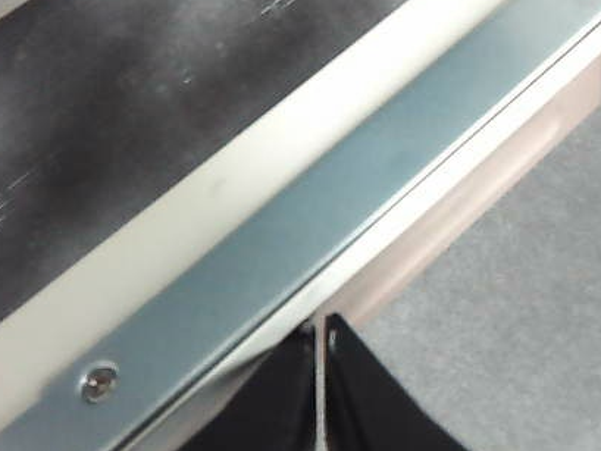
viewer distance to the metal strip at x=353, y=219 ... 11.2 centimetres
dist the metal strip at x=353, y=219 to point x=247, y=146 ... 3.0 centimetres
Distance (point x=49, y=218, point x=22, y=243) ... 1.2 centimetres
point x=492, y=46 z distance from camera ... 12.1 centimetres
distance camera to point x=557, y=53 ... 11.7 centimetres
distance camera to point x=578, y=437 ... 25.3 centimetres
